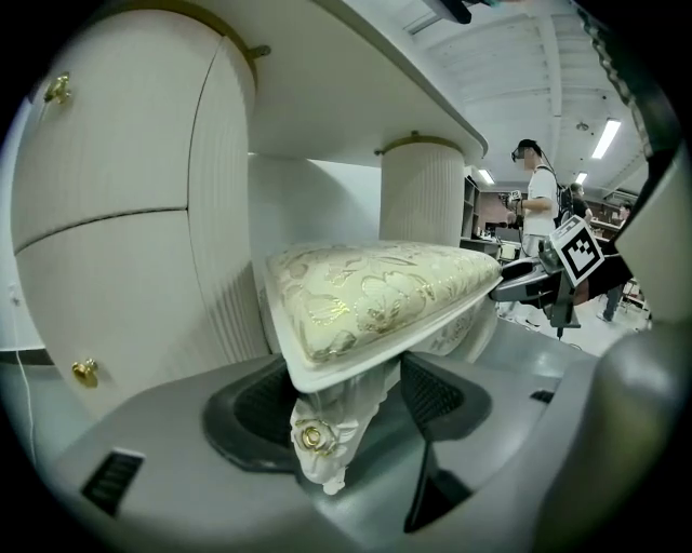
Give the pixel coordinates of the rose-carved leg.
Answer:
(323, 439)

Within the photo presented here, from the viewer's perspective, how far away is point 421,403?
6.7 centimetres

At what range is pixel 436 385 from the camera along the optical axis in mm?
59

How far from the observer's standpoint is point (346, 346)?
0.077 metres

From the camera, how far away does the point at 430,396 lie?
0.062m

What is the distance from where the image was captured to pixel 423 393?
66 millimetres

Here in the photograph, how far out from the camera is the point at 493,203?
155.92 inches

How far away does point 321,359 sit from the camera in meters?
0.073
